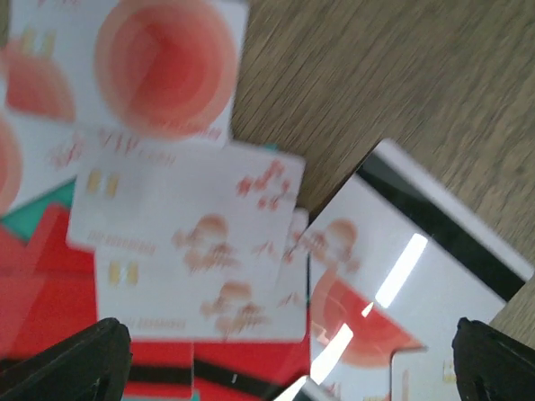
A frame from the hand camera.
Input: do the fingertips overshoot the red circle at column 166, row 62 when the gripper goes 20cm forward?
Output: yes
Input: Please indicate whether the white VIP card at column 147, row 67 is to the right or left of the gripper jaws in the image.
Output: left
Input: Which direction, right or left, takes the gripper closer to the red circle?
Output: left
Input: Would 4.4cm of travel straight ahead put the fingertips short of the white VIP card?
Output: yes
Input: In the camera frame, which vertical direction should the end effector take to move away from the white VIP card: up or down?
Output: down
